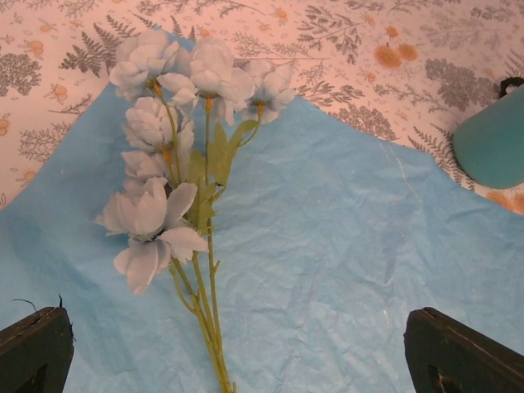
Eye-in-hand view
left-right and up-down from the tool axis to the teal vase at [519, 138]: 29.4 cm to the right, then 2.9 cm down
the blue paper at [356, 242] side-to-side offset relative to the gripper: 12.0 cm to the right
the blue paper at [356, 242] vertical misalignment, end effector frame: 12.3 cm down
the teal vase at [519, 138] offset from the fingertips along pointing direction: 29.5 cm
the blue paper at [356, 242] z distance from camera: 36.3 cm
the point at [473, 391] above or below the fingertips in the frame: below
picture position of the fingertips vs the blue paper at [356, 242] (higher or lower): lower
